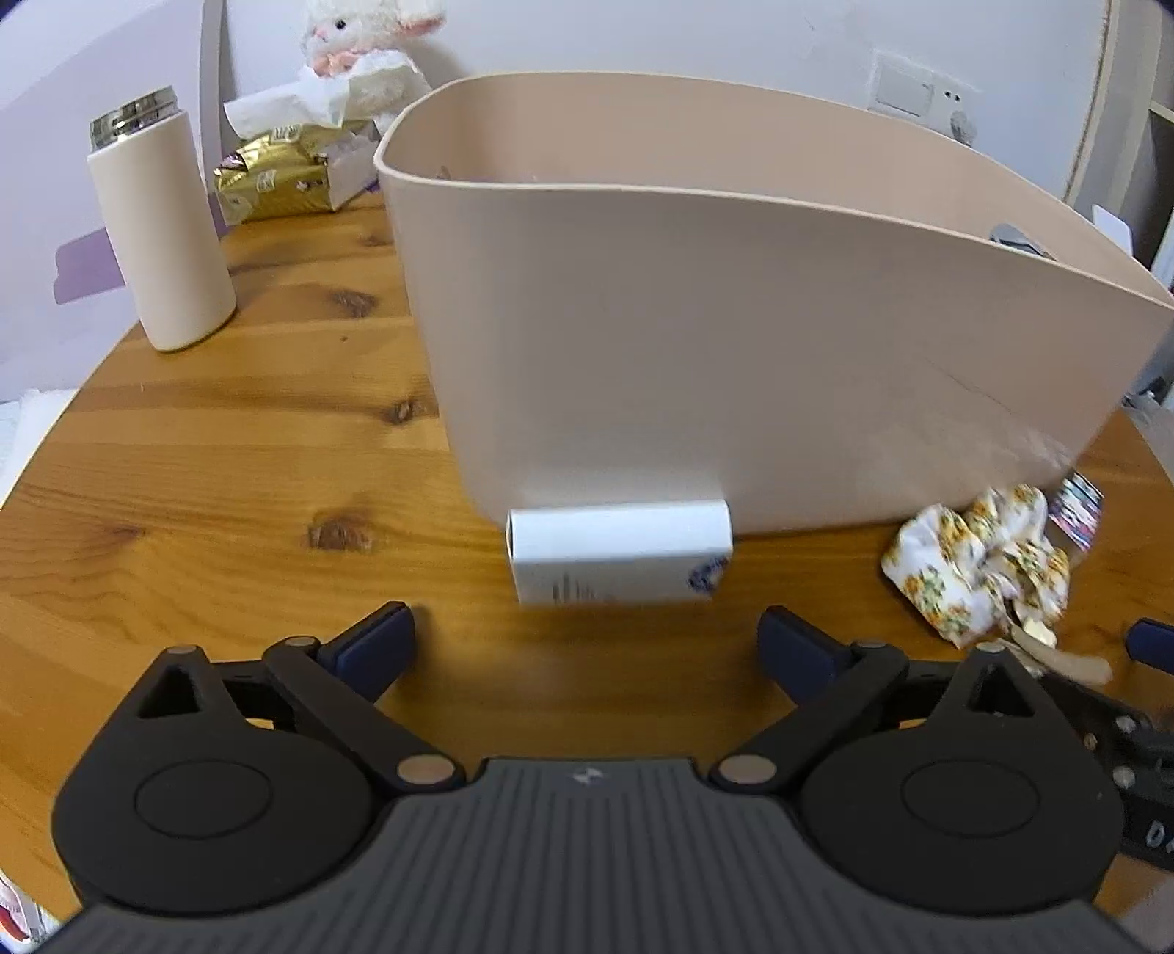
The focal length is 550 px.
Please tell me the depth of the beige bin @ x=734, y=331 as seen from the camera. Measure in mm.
About 102 mm.
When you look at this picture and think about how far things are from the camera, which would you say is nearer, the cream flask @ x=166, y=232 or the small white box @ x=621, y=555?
The closer one is the small white box.
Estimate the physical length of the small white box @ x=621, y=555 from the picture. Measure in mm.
Estimated 59 mm.
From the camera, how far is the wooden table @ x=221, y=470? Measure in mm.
I'd estimate 192 mm.
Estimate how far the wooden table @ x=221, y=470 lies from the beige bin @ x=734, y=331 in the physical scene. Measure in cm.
The distance is about 20.6 cm.
